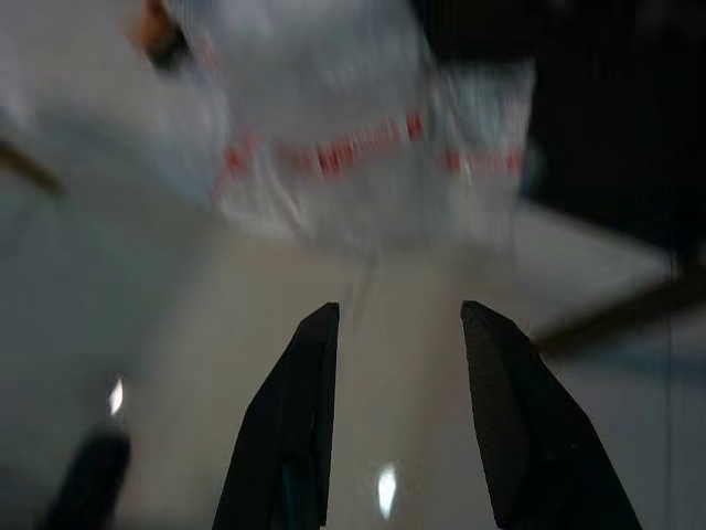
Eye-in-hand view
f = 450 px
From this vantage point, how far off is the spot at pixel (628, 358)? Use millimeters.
The camera is 813 mm from the spot at pixel (628, 358).
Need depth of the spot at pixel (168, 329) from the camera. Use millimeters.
Estimated at 794 mm.
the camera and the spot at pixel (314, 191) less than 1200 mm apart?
yes
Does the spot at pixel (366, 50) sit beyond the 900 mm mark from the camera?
no
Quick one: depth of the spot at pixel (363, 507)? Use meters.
I'd estimate 0.660 m.
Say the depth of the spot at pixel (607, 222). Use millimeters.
It's about 897 mm away.
